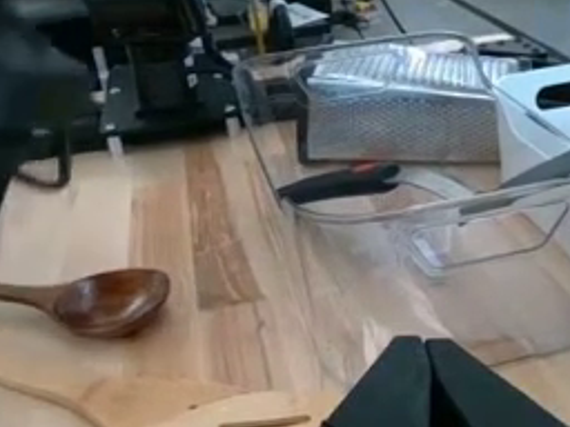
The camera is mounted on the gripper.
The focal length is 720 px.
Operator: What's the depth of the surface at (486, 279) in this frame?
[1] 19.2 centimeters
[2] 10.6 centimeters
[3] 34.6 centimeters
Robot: 3
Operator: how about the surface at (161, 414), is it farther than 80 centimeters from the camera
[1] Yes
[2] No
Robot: 2
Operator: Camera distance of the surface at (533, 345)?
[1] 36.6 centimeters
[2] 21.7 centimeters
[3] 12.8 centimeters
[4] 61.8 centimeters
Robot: 1
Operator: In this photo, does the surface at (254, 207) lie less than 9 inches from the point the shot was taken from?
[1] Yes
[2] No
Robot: 2
